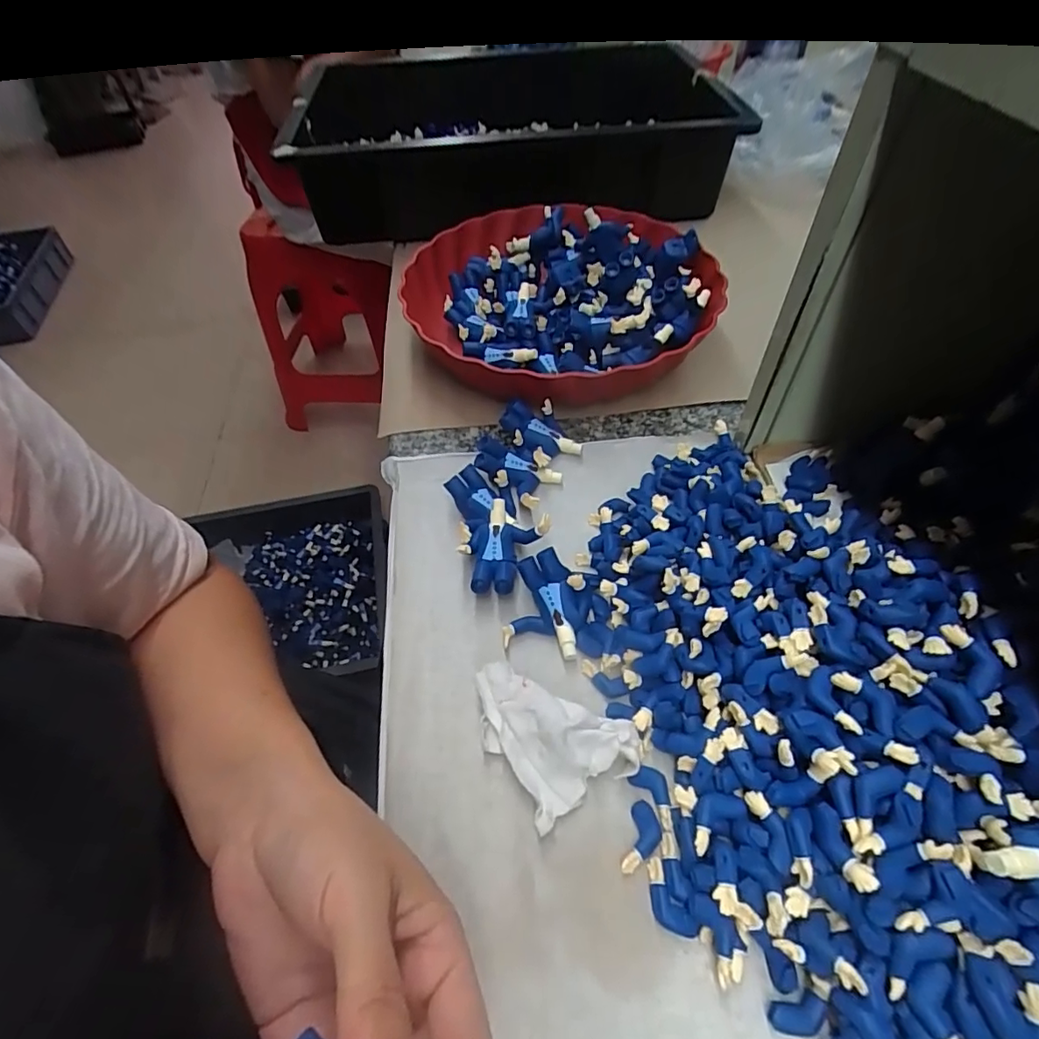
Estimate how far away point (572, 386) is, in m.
0.41
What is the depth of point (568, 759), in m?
0.24
